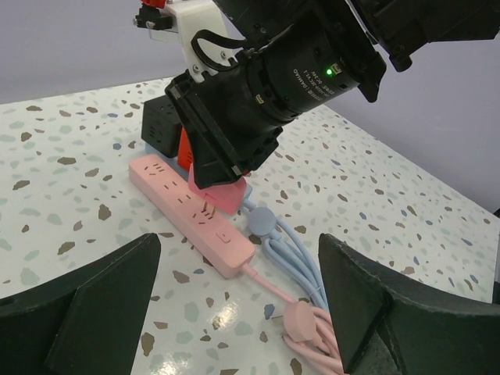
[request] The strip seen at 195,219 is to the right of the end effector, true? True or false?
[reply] False
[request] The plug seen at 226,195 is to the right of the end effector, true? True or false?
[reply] False
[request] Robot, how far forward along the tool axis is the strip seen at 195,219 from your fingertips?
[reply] Along where the gripper points, the separation between its tips and the strip seen at 195,219 is 13.4 cm.
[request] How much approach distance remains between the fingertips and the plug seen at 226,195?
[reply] Along the gripper's pointing direction, the plug seen at 226,195 lies ahead of the fingertips by 13.4 cm.
